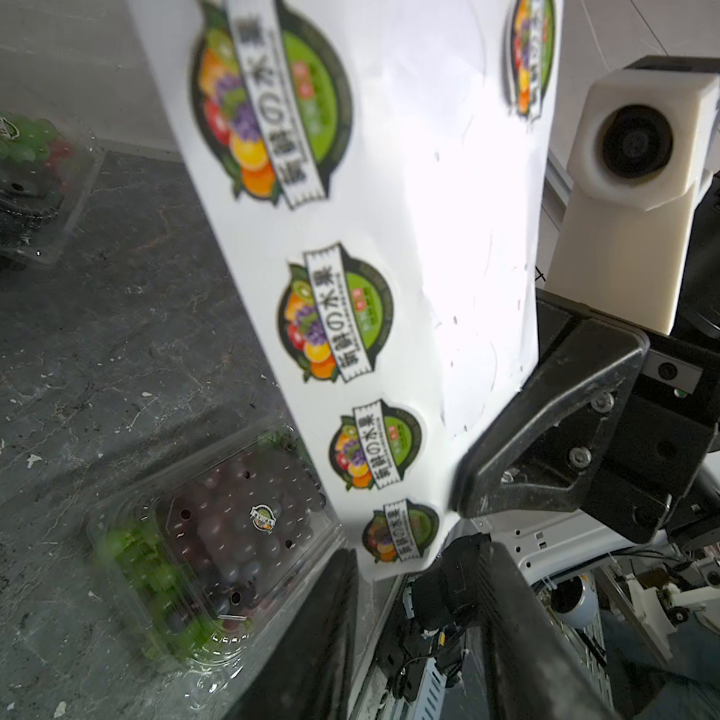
In the image from the wrist camera, what shift lines the gripper up on the sticker at (270, 81)? A rough figure will do.
To line the gripper up with the sticker at (270, 81), it should move 0.02 m to the left and 0.09 m up.

